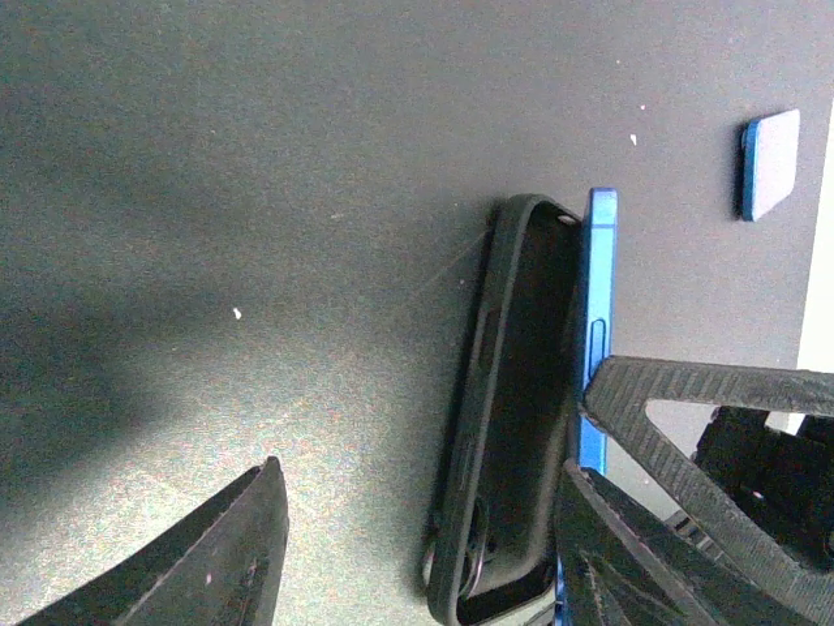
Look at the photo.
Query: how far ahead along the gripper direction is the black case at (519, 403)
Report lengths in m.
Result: 0.090
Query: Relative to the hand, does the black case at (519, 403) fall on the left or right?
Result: right
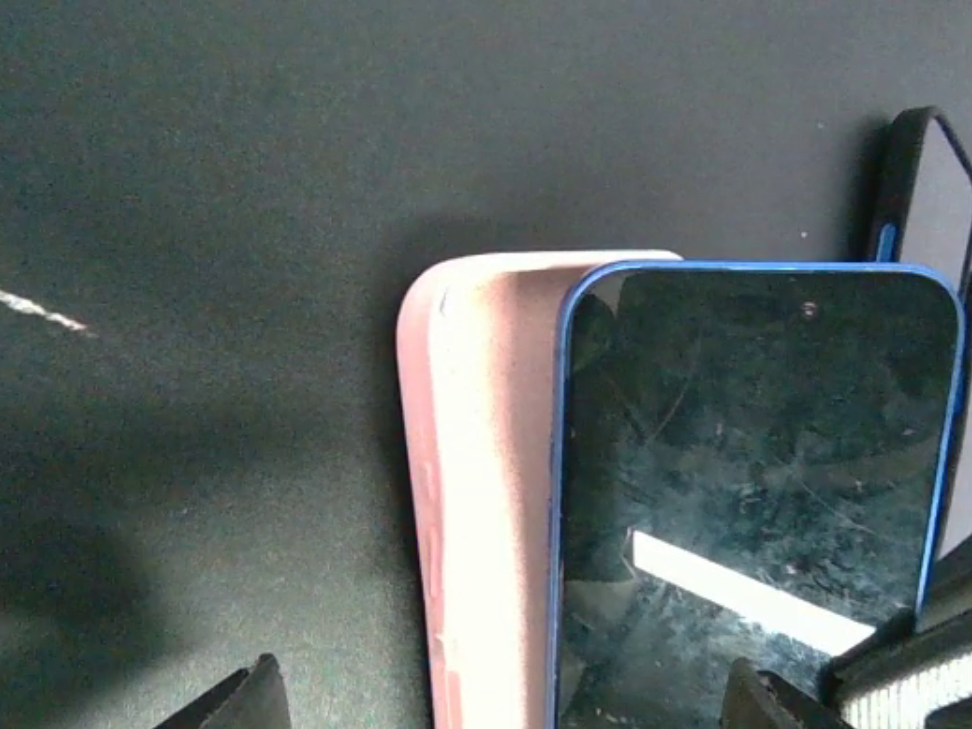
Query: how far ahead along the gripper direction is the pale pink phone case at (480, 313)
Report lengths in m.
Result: 0.053
